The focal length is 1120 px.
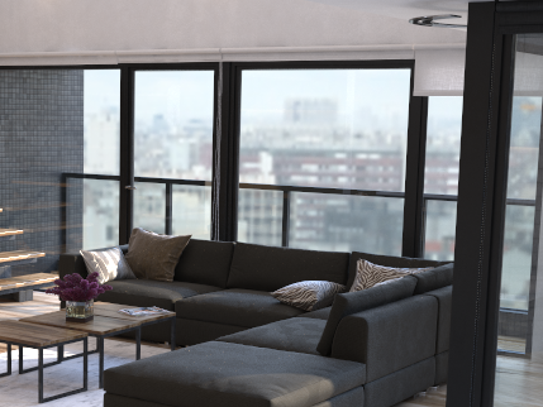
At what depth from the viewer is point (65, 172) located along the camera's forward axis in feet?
32.6

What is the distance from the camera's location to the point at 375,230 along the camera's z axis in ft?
27.7

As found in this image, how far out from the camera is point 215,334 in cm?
763

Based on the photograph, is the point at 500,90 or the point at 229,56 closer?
the point at 500,90

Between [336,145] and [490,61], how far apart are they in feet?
14.6

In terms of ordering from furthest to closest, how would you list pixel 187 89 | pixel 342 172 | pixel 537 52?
pixel 187 89, pixel 342 172, pixel 537 52

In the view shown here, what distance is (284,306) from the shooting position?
7.52 metres

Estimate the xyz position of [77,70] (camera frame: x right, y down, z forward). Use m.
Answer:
(-1.69, -1.16, 9.79)

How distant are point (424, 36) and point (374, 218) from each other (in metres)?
1.36

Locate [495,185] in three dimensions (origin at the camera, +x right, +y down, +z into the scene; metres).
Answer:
(0.81, -0.06, 4.18)

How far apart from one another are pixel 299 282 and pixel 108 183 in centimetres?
264

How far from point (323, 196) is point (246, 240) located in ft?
2.57

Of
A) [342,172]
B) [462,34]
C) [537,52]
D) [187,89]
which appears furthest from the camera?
[187,89]

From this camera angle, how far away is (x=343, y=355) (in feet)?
19.8

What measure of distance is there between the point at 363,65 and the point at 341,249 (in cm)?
138

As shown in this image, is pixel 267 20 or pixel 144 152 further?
pixel 144 152

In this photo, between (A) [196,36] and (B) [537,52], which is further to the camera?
(A) [196,36]

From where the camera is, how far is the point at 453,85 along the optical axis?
799 centimetres

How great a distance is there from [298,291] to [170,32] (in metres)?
2.75

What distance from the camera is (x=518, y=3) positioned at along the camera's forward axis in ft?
13.1

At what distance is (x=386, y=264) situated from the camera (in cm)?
778

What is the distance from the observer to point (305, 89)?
28.5 ft

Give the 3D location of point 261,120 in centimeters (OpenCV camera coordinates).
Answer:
(-8, -64, 890)
